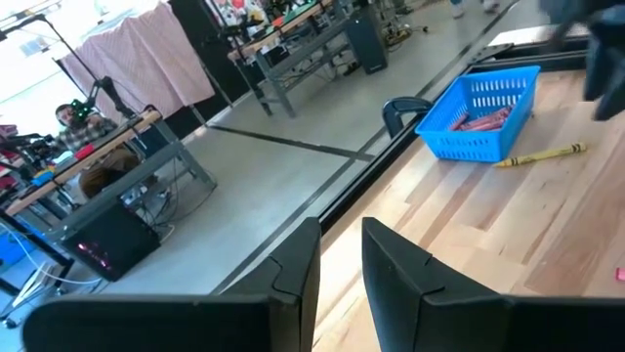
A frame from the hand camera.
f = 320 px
[request] Is the yellow crayon at pixel (513, 161) located at the right of the gripper, in this picture?
[reply] yes
[request] Along the gripper's forward direction, how far do the fingertips have left to the yellow crayon at pixel (513, 161)? Give it in mm. Leave out the unit.
[reply] 270
